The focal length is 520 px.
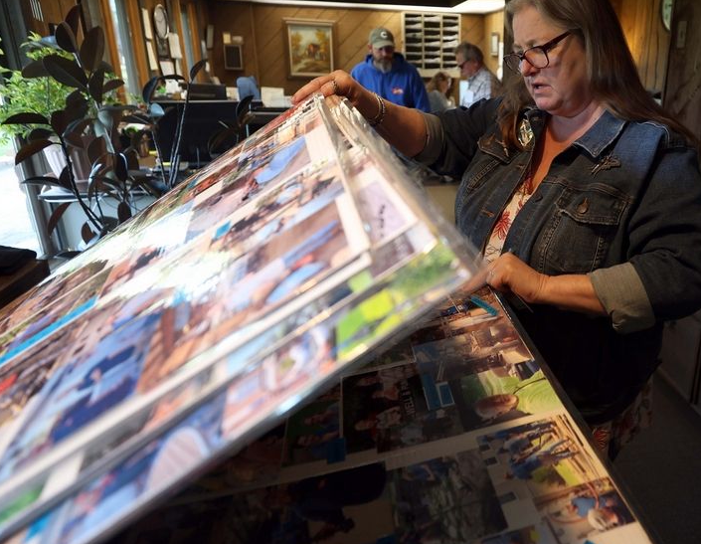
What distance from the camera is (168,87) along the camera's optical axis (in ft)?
18.9

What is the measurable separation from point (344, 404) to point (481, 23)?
29.8 feet

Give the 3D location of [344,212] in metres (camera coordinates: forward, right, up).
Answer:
(0.34, 0.00, 0.04)

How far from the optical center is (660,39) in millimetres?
4075

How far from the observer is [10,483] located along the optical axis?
0.30m

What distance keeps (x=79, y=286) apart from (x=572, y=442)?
57 cm

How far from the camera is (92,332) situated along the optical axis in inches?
17.0

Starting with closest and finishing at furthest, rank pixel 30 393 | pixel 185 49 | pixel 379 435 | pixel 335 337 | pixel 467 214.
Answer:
pixel 335 337, pixel 30 393, pixel 379 435, pixel 467 214, pixel 185 49

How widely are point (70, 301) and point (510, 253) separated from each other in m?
0.66

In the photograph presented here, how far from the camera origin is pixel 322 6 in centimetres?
786

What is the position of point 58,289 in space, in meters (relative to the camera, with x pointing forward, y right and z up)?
(0.67, -0.36, -0.02)

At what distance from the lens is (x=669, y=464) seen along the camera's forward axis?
2000mm

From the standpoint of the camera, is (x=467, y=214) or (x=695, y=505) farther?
(x=695, y=505)

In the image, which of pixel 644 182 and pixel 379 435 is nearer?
pixel 379 435

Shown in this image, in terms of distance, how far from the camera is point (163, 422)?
0.28m

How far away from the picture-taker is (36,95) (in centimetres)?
208

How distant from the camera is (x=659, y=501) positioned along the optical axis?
1846mm

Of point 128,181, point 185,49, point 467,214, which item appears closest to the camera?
point 467,214

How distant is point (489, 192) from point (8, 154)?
123 inches

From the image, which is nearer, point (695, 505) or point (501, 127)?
point (501, 127)

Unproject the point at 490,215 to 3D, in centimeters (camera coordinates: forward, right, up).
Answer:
(101, 28, 11)

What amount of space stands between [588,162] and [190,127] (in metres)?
2.55

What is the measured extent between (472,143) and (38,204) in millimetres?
3187
